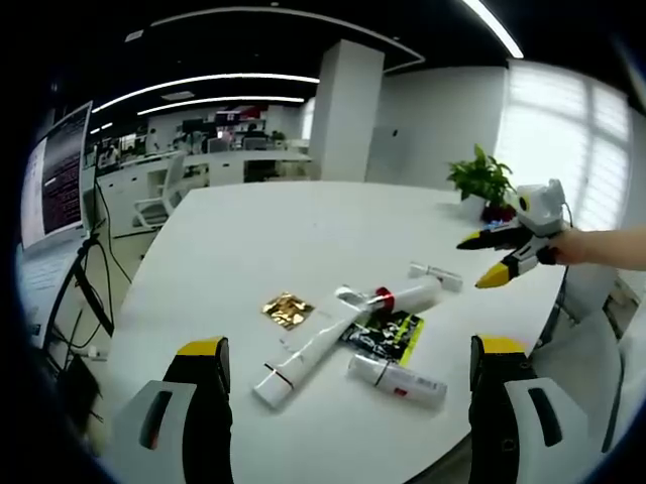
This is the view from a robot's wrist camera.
**The sachet at (387,333) and the counter at (252,242): how much farther off is the second one (m)? No need to be exact.**
Approximately 0.19 metres.

**Is it the capped tube at (399,297) or the bottle at (397,380) that's closer to the camera?**
Should be the bottle.

**Depth of the foil packet at (287,309) from the viewer (m)? No need to be exact.**
It's about 0.32 metres away.

**In this image, is the long tube at (303,353) over 0.1 metres away from the camera?**
yes

**Does the point at (285,230) lie beyond 1.4 metres of the camera?**
no

**Less than 1.2 metres between the lens and the plant at (482,182)?**
yes

